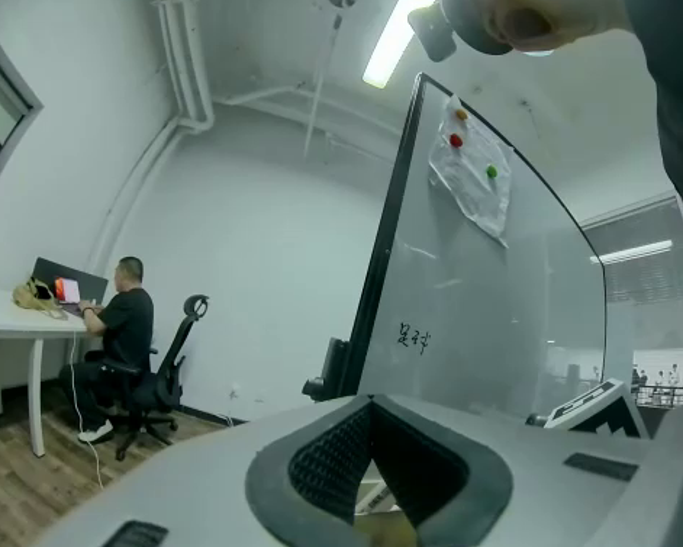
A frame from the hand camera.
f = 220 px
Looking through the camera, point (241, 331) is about 76.4 in away.
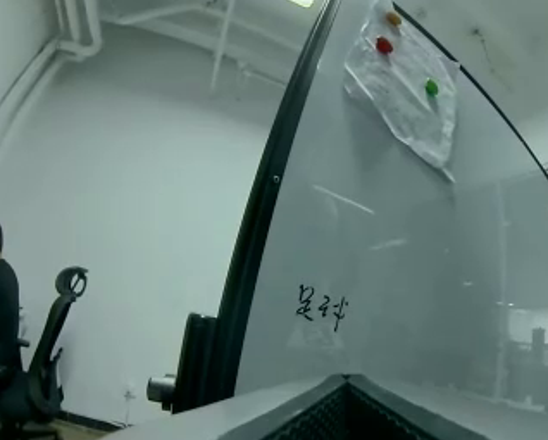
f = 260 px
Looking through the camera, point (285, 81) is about 103.2 in away.
